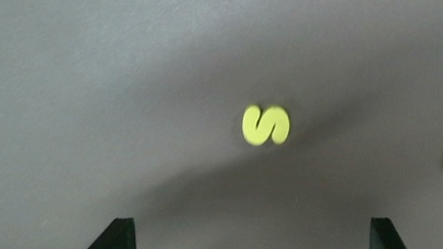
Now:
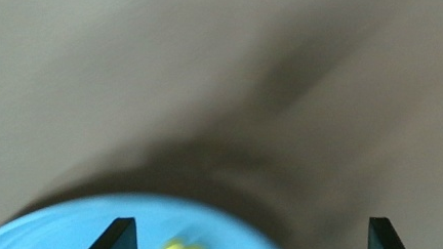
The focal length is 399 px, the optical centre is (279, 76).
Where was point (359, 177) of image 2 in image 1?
out of view
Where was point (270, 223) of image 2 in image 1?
out of view
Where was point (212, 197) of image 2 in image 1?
out of view
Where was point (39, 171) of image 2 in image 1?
out of view
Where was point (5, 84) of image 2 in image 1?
out of view
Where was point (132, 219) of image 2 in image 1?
on the gripper
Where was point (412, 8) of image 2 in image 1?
[106, 212]
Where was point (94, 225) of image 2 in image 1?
out of view
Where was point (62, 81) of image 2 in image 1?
out of view
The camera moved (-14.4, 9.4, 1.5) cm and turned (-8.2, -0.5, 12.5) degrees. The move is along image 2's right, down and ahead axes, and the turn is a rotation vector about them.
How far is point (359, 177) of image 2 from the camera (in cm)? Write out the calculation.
Match in image 1: out of view, so can't triangulate
Depth by eye: about 22.1 cm
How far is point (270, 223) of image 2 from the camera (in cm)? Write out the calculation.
Match in image 1: out of view, so can't triangulate
Depth by eye: about 22.0 cm
